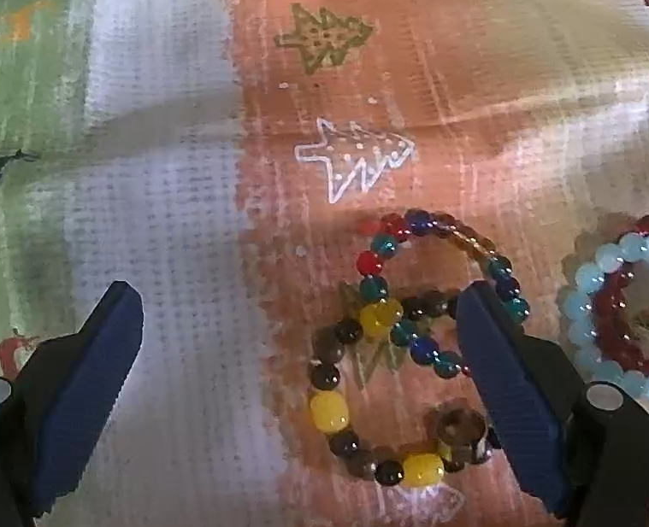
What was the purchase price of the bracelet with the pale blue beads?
The price of that bracelet cannot be determined from the photo.
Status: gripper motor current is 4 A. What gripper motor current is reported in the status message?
The reported gripper motor current is 4 A.
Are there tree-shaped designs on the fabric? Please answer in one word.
Yes
Need depth of the point seen at [162, 73] from the camera. Measure in cm. Roughly is fine.
20 centimetres
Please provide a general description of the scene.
Several beaded bracelets lie on a patterned fabric with broad bands of green, white, orange and beige, decorated with tree outlines. Two of the bracelets overlap near the centre, while pale blue and dark red beads are visible at the right edge. The two dark jaws of a gripper extend into the lower part of the view.
